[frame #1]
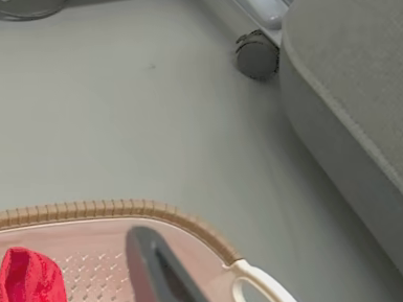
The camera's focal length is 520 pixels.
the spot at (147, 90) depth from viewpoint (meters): 0.656
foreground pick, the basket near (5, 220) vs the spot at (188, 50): basket near (5, 220)
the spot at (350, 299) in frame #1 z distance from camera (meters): 0.554
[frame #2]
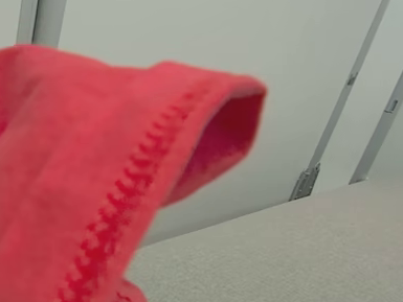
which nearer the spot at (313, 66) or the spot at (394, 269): spot at (394, 269)
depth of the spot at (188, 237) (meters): 0.717
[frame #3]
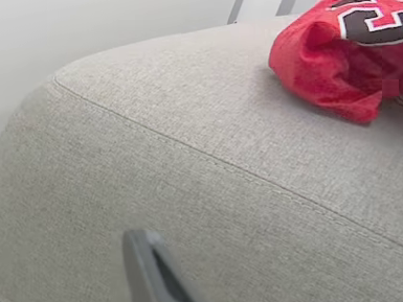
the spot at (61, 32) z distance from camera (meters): 0.841
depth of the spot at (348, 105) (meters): 0.413
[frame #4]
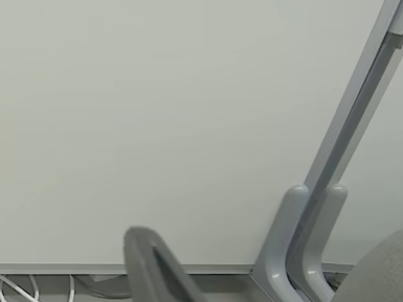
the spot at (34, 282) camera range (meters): 0.821
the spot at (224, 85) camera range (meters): 0.757
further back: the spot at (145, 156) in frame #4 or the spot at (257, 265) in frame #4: spot at (257, 265) in frame #4
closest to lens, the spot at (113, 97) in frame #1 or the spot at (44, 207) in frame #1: spot at (44, 207) in frame #1
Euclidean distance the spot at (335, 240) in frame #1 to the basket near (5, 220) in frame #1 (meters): 0.399
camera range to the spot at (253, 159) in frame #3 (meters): 0.370
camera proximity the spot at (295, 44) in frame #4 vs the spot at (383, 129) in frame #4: spot at (295, 44) in frame #4
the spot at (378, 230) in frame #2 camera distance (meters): 0.883
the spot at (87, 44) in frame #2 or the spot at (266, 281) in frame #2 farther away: spot at (87, 44) in frame #2
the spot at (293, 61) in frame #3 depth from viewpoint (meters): 0.405
